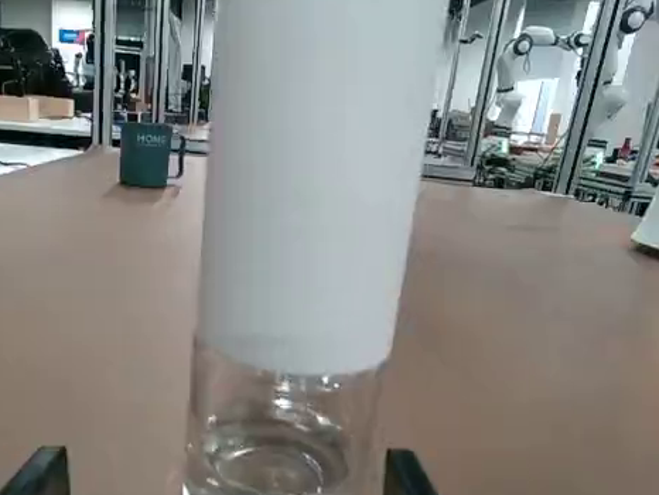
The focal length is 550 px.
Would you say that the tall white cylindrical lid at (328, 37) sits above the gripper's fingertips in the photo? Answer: Yes
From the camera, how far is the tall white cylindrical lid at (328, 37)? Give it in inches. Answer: 4.7 inches
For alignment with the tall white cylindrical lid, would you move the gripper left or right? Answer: Right
